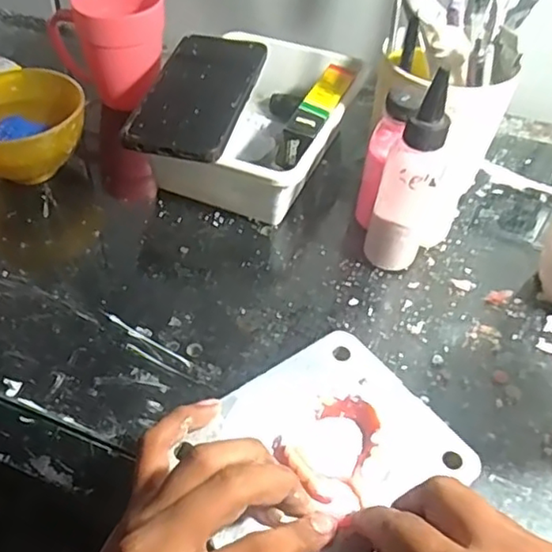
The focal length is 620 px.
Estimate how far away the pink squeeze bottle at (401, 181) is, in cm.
41.1
